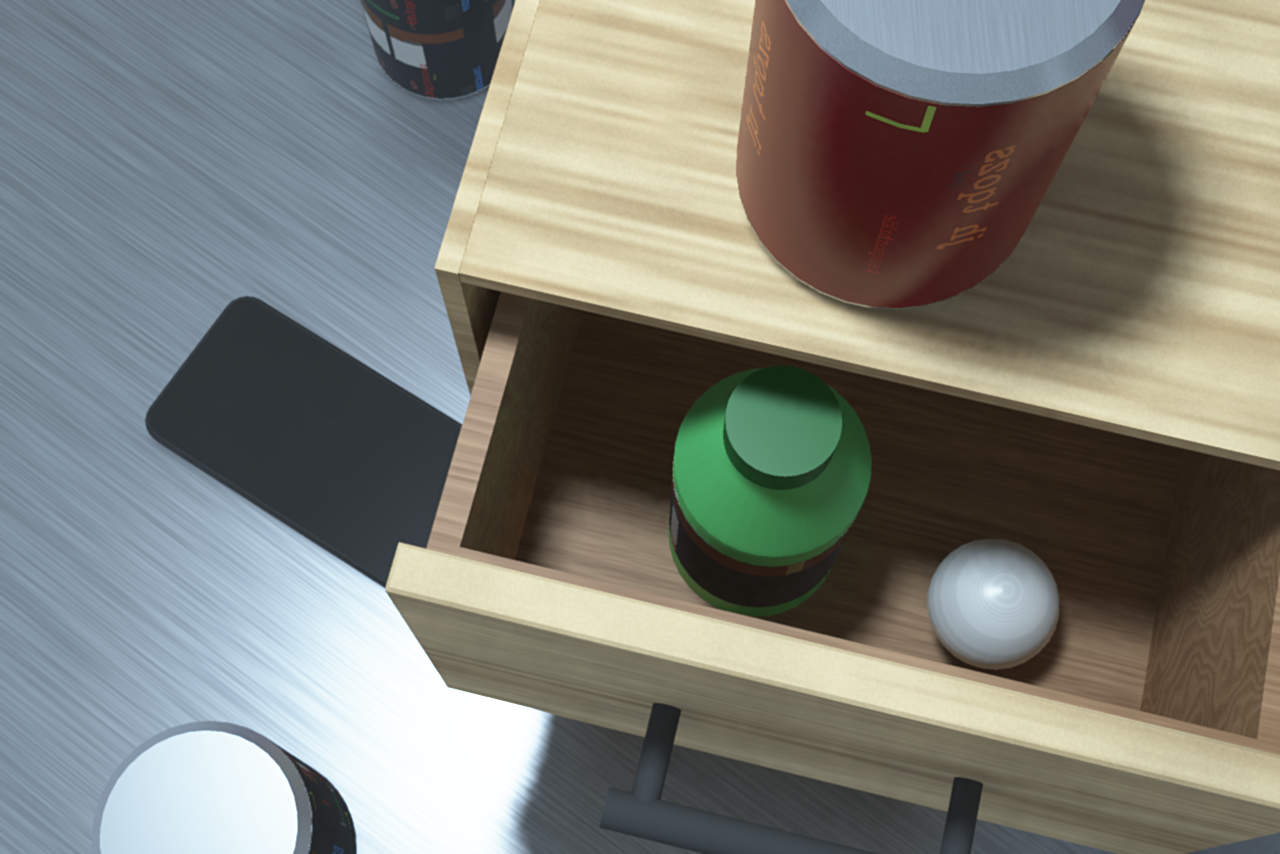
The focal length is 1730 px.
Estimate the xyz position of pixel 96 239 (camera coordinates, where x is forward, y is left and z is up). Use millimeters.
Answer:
(764, 241, 83)

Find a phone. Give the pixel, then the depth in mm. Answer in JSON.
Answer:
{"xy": [308, 435], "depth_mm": 728}

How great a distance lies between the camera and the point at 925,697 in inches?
15.64

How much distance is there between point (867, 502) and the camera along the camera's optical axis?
56.0 centimetres

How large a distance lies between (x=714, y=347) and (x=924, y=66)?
0.266m

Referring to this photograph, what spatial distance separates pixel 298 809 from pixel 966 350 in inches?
11.63

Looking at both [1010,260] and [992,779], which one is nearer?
[1010,260]

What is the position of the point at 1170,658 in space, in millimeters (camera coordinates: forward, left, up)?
(518, -159, -70)

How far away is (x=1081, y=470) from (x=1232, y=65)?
0.164 meters

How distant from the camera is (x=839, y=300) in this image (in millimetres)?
418

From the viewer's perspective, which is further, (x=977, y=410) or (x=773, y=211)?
(x=977, y=410)

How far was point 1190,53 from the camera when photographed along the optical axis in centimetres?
43.9

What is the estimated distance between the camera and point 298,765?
0.604m

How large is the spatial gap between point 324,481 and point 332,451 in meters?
0.013

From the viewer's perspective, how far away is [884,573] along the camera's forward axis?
0.553 meters

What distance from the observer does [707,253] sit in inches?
16.62

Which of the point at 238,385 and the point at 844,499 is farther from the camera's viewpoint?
the point at 238,385

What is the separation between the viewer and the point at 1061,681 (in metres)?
0.542

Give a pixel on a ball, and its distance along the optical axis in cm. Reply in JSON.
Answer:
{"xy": [993, 603], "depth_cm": 51.0}
